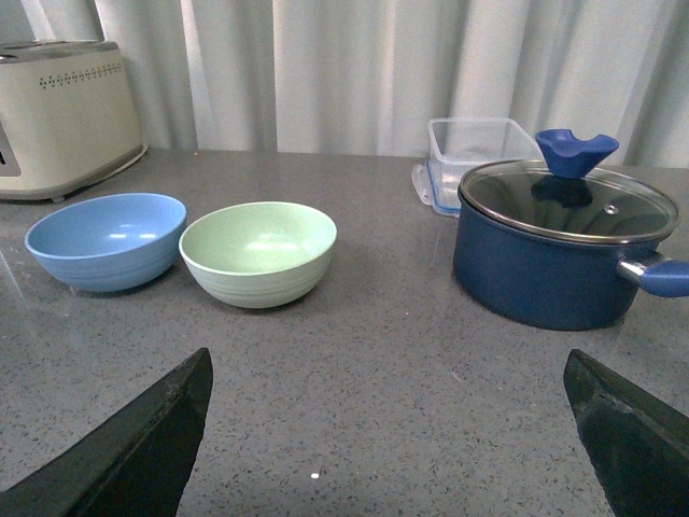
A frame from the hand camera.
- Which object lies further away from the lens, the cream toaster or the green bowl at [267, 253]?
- I'd go with the cream toaster.
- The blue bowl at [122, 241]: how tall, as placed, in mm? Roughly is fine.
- It stands 56 mm high.
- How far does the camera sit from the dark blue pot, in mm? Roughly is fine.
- Roughly 334 mm from the viewpoint.
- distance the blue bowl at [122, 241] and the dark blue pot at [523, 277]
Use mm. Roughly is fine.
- Somewhere around 391 mm.
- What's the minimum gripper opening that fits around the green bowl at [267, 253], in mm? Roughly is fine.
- About 123 mm across.
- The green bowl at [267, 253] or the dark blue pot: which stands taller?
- The dark blue pot is taller.
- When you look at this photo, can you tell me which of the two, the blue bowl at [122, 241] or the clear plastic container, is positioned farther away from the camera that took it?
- The farther one is the clear plastic container.
